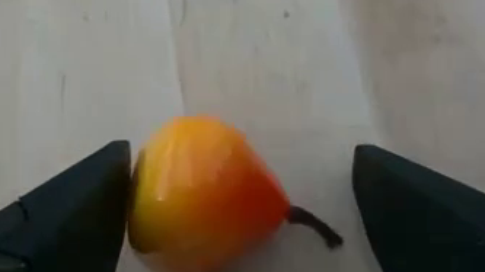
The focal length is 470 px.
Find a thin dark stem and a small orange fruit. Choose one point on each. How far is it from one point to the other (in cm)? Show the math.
Thin dark stem: at (299, 214), depth: about 10.7 cm
Small orange fruit: at (211, 205), depth: about 8.8 cm
Offset across the image: about 2.1 cm
Depth offset = 10.7 - 8.8 = 1.9 cm
Distance = sqrt(offset across the image^2 + depth offset^2) = sqrt(2.1^2 + 1.9^2) = 2.8 cm
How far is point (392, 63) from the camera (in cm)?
11.9
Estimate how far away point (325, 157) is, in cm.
11.1
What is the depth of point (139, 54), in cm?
12.3
